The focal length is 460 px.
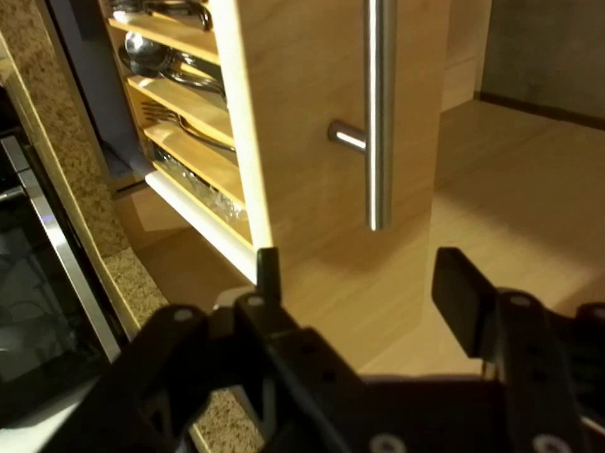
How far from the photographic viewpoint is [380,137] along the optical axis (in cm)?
17.6

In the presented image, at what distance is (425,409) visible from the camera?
89 mm

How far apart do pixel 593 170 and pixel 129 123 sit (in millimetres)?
635

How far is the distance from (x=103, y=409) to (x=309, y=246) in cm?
15.1

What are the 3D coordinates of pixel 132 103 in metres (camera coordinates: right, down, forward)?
(-0.188, -0.136, 0.500)

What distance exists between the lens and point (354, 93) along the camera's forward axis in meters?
0.204

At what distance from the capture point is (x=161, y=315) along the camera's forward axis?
114mm

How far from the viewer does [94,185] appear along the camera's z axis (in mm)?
505

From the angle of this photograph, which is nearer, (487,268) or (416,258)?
(416,258)

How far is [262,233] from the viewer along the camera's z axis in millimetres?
212

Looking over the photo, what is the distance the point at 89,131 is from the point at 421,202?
1.336ft

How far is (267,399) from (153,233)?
1.736 feet

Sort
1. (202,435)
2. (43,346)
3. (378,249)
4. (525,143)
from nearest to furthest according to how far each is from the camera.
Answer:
(378,249) < (202,435) < (525,143) < (43,346)

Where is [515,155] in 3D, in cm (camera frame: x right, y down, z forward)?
(32.6, -11.1, 73.5)

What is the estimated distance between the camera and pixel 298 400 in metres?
0.085

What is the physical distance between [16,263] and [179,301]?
0.529 m

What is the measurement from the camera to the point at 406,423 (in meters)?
0.077

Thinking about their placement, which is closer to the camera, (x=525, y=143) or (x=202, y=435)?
(x=202, y=435)

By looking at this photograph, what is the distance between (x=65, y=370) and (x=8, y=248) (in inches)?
10.05

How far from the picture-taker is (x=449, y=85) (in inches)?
34.63

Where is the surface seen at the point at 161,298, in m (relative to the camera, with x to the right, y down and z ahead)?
(-0.153, 0.078, 0.491)

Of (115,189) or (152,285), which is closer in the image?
(152,285)

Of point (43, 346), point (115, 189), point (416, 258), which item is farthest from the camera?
point (43, 346)
